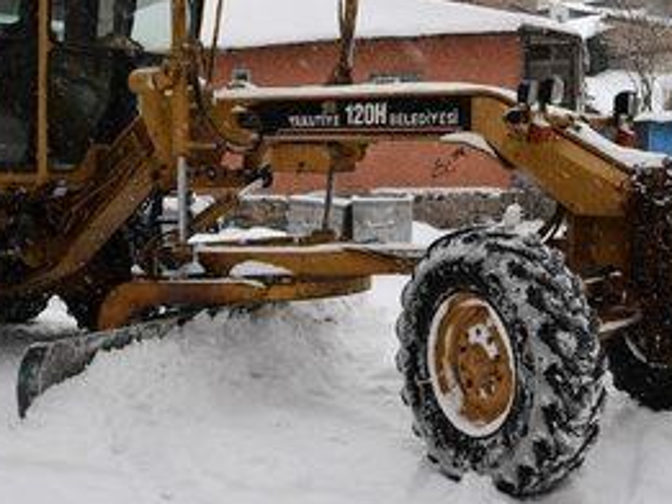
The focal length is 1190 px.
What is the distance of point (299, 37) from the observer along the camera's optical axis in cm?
2347

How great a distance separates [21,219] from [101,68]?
3.65ft

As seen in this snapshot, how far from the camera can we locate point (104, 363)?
19.4ft

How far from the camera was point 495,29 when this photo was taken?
21701 millimetres

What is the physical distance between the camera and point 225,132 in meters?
6.17

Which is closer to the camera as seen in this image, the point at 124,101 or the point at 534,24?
the point at 124,101

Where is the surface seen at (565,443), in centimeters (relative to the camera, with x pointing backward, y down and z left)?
(-422, 68, -81)

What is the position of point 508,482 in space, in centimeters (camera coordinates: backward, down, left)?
(-439, 85, -64)

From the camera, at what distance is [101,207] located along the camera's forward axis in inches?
276

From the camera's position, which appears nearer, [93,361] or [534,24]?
[93,361]

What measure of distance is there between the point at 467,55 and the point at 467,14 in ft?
3.07

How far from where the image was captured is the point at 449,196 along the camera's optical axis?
2125 cm

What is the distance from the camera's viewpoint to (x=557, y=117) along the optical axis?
5095 mm

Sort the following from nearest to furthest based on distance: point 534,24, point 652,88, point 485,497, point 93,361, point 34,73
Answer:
point 485,497, point 93,361, point 34,73, point 534,24, point 652,88

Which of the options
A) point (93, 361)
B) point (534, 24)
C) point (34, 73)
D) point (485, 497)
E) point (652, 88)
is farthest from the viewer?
point (652, 88)

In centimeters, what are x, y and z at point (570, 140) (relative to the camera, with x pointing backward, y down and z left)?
(-505, -48, -100)

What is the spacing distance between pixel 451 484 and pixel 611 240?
4.49ft

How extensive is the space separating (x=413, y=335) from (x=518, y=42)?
1791cm

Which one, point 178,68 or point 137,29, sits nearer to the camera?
point 178,68

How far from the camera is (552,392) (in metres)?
4.23

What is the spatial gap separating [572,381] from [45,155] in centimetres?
398

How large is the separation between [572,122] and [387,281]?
6759mm

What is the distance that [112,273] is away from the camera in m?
7.87
